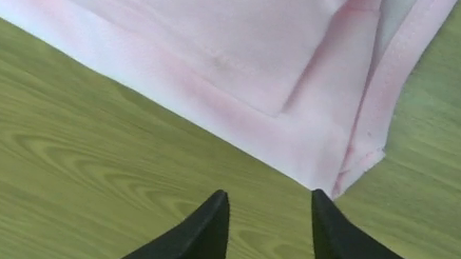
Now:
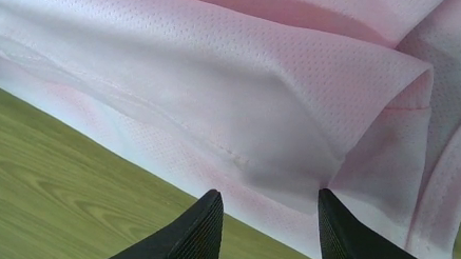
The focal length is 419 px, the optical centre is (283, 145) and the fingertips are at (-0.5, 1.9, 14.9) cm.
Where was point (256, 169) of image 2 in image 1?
[234, 68]
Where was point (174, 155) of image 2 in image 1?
[152, 61]
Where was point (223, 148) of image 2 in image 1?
[207, 48]
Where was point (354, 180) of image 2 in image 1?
[317, 76]
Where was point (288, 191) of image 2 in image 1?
[258, 89]
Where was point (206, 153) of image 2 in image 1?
[188, 55]
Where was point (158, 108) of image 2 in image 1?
[149, 10]
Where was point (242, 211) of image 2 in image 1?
[208, 121]
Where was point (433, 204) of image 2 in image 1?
[374, 96]
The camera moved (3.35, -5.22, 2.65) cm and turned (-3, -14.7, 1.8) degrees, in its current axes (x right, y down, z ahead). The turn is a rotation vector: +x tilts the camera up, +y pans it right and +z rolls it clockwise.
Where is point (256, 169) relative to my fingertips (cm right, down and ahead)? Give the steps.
Same point in image 1: (234, 68)
Lens distortion: small
Corrected for the turn = (234, 68) rotated by (3, 14.7, -1.8) degrees = (339, 45)
Shift in y = 45 − 169 = -124 px
Pixels from centre = 45 − 145 = -100 px
Depth = (focal length × move down − pixels from centre × move ahead) ÷ shift = (419 × (-5.22) − (-100) × 2.65) ÷ (-124) = (-2187.18 − (-265)) ÷ (-124) = -1922.18 ÷ (-124) = 15.5 cm
Right of the camera = (x − centre x) × depth ÷ focal length = (256 − 283) × 15.5 ÷ 419 = -1.0 cm
Down from the camera = (y − centre y) × depth ÷ focal length = (169 − 145) × 15.5 ÷ 419 = 0.9 cm
From the fingertips = (right, down, depth) − fingertips = (-1.0, 0.9, 15.5) − (-0.5, 1.9, 14.9) = (-0.5, -1.0, 0.6) cm
Between the fingers? maybe
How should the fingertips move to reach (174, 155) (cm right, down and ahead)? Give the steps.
Same point in image 1: (152, 61)
Lens distortion: small
Corrected for the turn = (152, 61) rotated by (3, 14.7, -1.8) degrees = (260, 45)
Shift in y = 45 − 155 = -110 px
Pixels from centre = 45 − 145 = -100 px
Depth = (focal length × move down − pixels from centre × move ahead) ÷ shift = (419 × (-5.22) − (-100) × 2.65) ÷ (-110) = (-2187.18 − (-265)) ÷ (-110) = -1922.18 ÷ (-110) = 17.5 cm
Right of the camera = (x − centre x) × depth ÷ focal length = (174 − 283) × 17.5 ÷ 419 = -4.6 cm
Down from the camera = (y − centre y) × depth ÷ focal length = (155 − 145) × 17.5 ÷ 419 = 0.4 cm
From the fingertips = (right, down, depth) − fingertips = (-4.6, 0.4, 17.5) − (-0.5, 1.9, 14.9) = (-4.1, -1.5, 2.6) cm
Between the fingers? no
